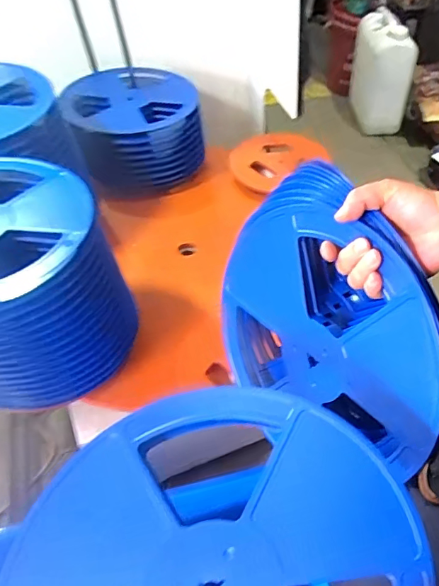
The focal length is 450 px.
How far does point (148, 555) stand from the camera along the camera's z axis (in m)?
0.334

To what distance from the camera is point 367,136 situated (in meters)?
2.398

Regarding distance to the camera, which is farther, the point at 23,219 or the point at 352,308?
the point at 23,219

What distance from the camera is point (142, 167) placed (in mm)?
1265

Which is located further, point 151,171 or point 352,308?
point 151,171

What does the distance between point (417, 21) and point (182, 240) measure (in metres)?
2.074

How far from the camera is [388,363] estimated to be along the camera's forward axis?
1.357ft

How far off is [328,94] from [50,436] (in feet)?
7.507

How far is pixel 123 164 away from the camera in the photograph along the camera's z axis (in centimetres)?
124.2

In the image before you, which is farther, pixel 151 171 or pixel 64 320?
pixel 151 171

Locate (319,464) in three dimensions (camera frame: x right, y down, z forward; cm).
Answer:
(8.4, 14.3, 34.8)

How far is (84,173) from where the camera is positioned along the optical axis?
1215mm

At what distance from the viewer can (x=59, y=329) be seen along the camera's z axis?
2.523 feet

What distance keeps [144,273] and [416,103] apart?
1861 mm

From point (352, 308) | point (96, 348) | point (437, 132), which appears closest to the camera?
point (352, 308)

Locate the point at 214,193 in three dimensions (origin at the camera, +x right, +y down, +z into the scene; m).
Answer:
(0.010, -0.252, 1.355)

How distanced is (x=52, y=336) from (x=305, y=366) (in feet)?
1.433

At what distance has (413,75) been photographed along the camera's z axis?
2361 mm

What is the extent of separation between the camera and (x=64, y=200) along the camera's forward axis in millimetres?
807

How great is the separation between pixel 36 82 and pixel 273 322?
0.833 metres

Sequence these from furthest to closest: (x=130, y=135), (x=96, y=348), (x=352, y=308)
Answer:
1. (x=130, y=135)
2. (x=96, y=348)
3. (x=352, y=308)

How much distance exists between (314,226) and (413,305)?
125mm

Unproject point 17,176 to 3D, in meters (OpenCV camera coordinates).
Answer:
(-0.310, -0.171, 0.893)
